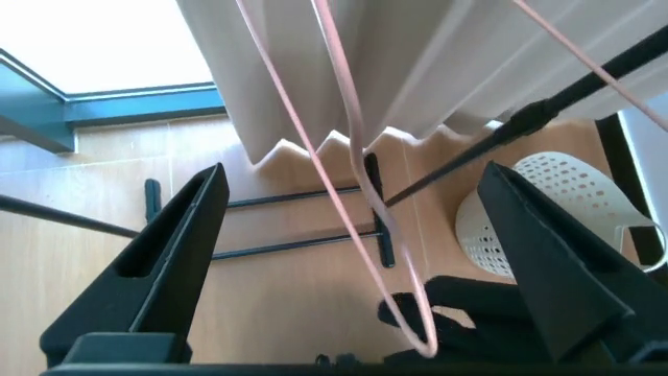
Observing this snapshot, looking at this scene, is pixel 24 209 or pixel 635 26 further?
pixel 635 26

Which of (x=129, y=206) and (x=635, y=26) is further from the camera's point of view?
(x=129, y=206)

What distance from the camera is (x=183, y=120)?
1.194 m

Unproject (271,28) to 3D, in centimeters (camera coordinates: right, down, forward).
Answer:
(-11.2, -30.2, 63.9)

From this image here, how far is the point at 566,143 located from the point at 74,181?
181.7 centimetres

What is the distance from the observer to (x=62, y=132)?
3.541ft

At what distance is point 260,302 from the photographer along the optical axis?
108.2 centimetres

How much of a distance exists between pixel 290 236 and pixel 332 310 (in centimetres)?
27.7

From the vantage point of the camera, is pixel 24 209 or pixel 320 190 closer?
pixel 24 209

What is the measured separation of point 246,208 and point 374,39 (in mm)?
694

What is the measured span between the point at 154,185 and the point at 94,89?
1.247ft

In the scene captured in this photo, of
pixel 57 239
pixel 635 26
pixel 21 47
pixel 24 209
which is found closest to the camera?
pixel 24 209

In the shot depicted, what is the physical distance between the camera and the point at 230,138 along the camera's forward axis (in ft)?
3.925

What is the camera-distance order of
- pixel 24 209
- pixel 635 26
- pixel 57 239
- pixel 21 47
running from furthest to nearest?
pixel 57 239 → pixel 21 47 → pixel 635 26 → pixel 24 209

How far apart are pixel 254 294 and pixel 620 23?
1132mm

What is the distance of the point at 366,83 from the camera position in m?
0.843

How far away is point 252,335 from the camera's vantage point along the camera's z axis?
1056mm

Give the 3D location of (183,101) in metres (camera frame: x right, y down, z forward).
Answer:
(-0.507, -0.298, 1.161)

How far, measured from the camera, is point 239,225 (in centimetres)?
112.8

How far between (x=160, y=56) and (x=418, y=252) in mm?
1043

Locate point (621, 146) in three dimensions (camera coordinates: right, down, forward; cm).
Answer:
(112.4, -16.2, 130.1)

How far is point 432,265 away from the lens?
1.182 metres

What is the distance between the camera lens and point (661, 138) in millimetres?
1167
